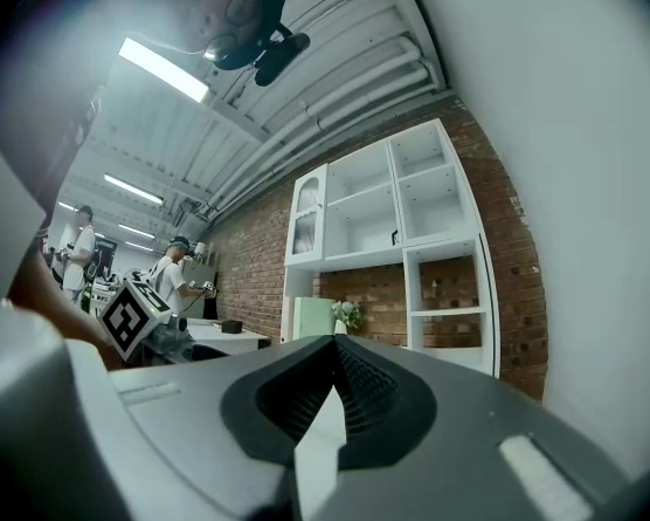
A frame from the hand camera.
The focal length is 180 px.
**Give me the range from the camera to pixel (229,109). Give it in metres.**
1.439 metres or so.

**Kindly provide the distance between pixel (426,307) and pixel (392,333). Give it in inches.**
About 9.1 inches apart.

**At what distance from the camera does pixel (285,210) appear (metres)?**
Estimated at 1.838 metres.

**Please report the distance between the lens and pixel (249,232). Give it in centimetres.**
Somewhere near 227.8 centimetres.

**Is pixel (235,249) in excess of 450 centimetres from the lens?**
No

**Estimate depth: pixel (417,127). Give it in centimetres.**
71.2 centimetres from the camera.

